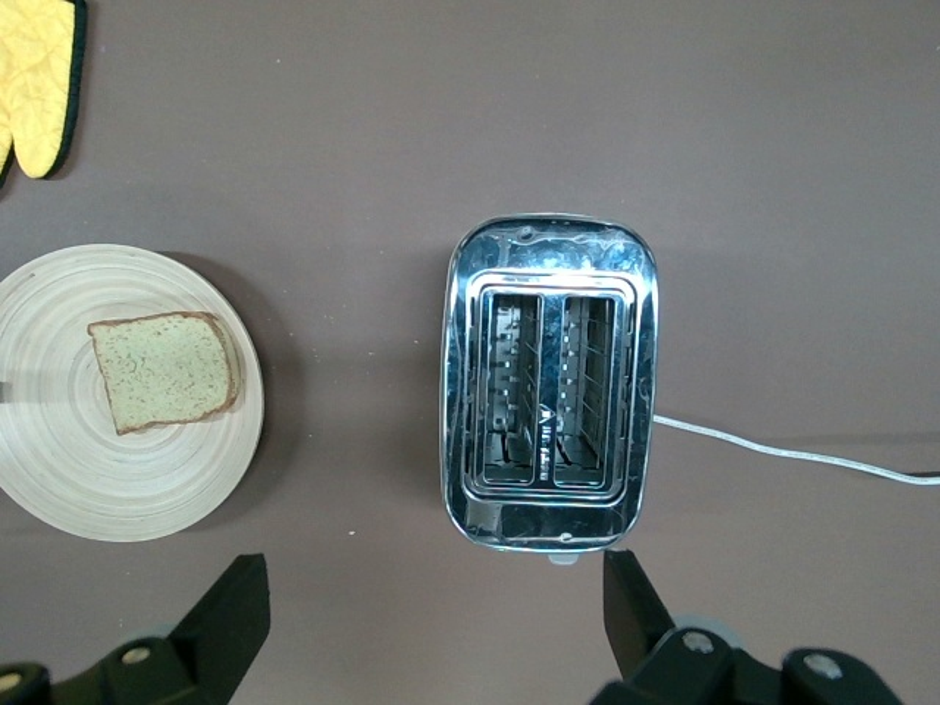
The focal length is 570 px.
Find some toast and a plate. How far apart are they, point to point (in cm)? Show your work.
Toast: pixel (162, 370), depth ≈ 57.9 cm
Plate: pixel (60, 485), depth ≈ 59.1 cm
Offset across the image ≈ 16.6 cm
Depth offset = 59.1 − 57.9 = 1.2 cm
Distance = √(offset across the image² + depth offset²) = √(16.6² + 1.2²) = 16.6 cm
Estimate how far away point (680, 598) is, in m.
0.610
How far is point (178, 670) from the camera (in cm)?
10.1
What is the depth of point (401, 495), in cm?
60.7
